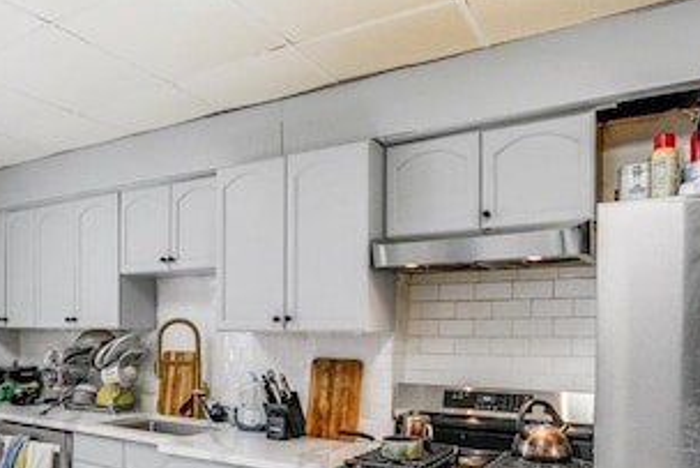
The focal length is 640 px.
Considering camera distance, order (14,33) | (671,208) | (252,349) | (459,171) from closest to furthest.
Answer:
(671,208) < (14,33) < (459,171) < (252,349)

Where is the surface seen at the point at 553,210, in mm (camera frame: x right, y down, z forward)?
(733, -66, 2564)

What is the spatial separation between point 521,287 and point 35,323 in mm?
2986

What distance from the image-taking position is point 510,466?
2.37m

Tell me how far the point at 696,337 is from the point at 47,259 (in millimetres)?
3525

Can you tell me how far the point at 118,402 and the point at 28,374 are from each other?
92cm

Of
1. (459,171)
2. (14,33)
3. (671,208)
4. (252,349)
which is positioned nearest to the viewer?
(671,208)

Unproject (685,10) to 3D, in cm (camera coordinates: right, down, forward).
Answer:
(109, -72, 246)

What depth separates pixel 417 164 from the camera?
2.86 meters

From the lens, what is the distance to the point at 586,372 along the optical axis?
2.68 m

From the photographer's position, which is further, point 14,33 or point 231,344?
point 231,344

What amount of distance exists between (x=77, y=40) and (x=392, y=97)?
1321 mm

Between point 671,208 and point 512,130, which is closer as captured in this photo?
point 671,208

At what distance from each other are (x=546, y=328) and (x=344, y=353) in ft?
3.04

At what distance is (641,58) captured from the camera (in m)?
2.50

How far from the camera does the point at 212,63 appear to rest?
2.74 meters

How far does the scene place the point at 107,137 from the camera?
12.0 feet

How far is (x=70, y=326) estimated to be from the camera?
12.2 feet

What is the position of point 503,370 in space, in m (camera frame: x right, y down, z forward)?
(0.63, 0.59, 2.81)

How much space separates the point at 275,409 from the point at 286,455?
1.36 feet

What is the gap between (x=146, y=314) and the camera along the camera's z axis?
12.2 feet

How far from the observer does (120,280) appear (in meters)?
3.60
